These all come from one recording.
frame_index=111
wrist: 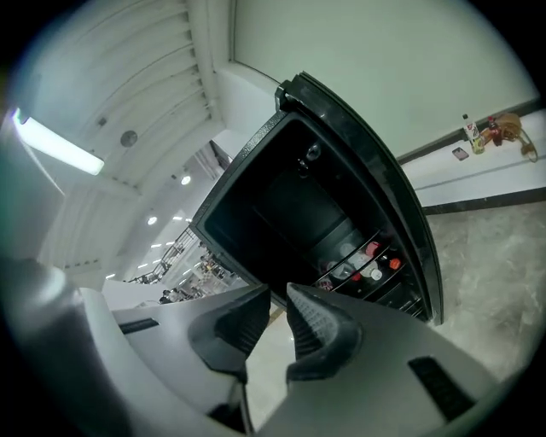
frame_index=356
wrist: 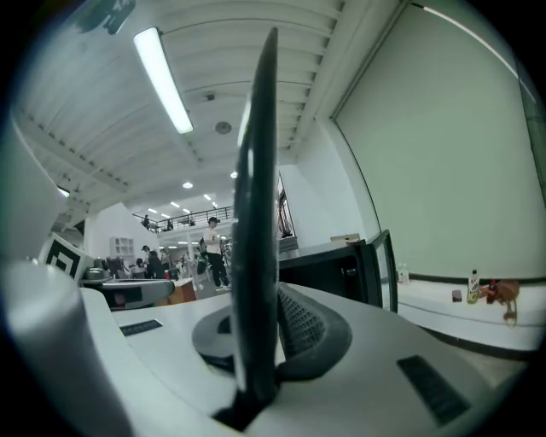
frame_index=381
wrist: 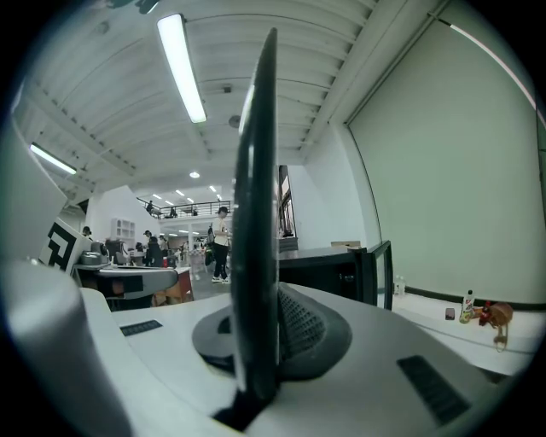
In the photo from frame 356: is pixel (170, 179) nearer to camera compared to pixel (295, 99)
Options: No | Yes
No
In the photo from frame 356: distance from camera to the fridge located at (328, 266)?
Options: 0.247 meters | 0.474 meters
0.474 meters
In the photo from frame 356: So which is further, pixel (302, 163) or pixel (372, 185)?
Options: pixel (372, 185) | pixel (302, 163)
pixel (302, 163)
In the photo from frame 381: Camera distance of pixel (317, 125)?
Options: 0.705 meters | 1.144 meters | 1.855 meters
1.855 meters
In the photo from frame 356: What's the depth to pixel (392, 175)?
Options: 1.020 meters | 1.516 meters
1.020 meters
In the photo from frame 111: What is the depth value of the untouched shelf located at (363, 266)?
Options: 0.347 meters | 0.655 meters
0.347 meters
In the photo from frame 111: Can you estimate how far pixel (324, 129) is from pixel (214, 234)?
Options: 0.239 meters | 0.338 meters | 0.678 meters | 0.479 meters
0.338 meters
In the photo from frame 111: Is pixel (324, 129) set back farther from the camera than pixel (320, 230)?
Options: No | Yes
No
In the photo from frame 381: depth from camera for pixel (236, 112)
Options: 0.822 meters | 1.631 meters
1.631 meters
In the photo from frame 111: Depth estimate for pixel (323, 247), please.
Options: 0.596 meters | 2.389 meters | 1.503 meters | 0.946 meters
0.596 meters
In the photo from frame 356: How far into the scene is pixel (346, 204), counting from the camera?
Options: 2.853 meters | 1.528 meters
1.528 meters
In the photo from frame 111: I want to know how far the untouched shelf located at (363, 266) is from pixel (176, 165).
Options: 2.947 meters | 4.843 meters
2.947 meters
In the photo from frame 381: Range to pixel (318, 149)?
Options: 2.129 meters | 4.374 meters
2.129 meters
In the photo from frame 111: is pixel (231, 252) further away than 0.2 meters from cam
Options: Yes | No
Yes
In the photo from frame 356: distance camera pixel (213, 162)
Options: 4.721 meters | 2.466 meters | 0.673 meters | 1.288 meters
2.466 meters
